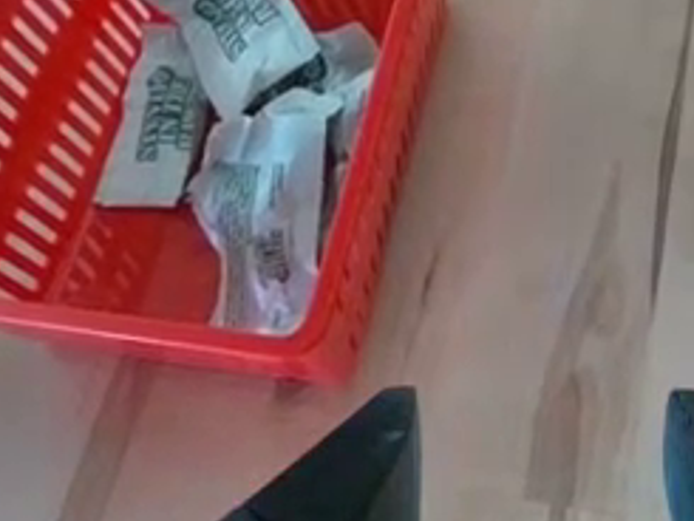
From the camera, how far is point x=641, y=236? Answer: I'd estimate 221 mm.
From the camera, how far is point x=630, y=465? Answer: I'd estimate 196 mm.
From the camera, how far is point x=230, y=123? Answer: I'd estimate 228 mm.
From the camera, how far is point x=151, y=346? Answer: I'd estimate 182 mm.
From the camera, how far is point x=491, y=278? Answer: I'd estimate 226 mm.
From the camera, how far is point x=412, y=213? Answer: I'd estimate 241 mm.
